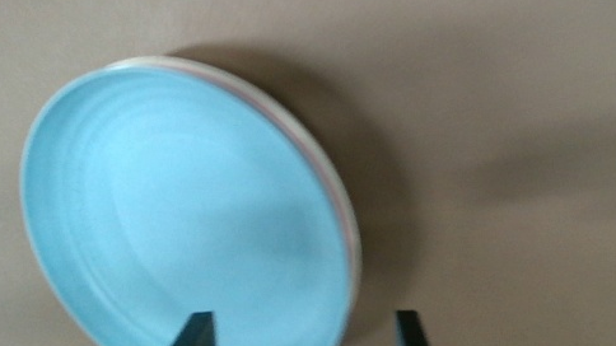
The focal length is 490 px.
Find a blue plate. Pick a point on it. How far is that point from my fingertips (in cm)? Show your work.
Where the fingertips would meet: at (305, 330), depth ≈ 16.4 cm
Blue plate: at (177, 196), depth ≈ 26.1 cm
Ahead = object depth - fingertip depth = 26.1 - 16.4 = 9.7 cm
Right of the fingertips ≈ -7.4 cm
Down from the fingertips ≈ -3.5 cm
Total distance = sqrt(ahead^2 + right^2 + down^2) = sqrt(9.7^2 + (-7.4)^2 + (-3.5)^2) = 12.7 cm
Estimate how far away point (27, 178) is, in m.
0.261
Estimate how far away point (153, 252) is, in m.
0.281
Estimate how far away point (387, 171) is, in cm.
24.6
